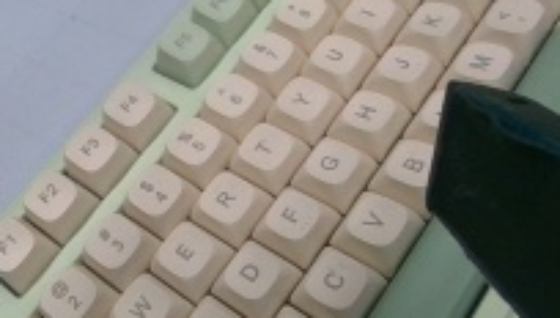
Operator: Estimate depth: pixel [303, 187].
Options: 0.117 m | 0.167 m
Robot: 0.167 m
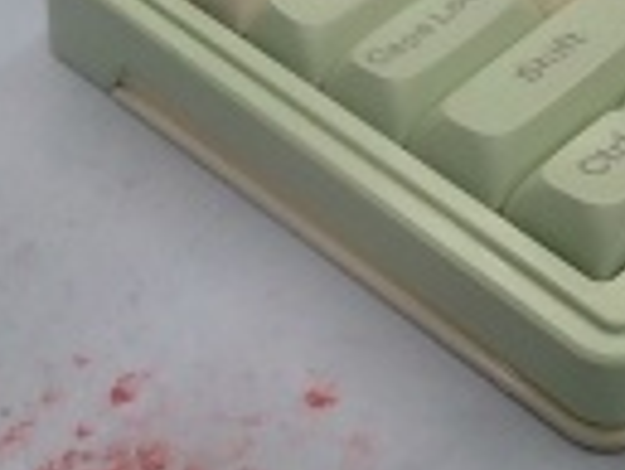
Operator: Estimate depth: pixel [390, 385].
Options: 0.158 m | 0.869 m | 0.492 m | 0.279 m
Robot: 0.158 m
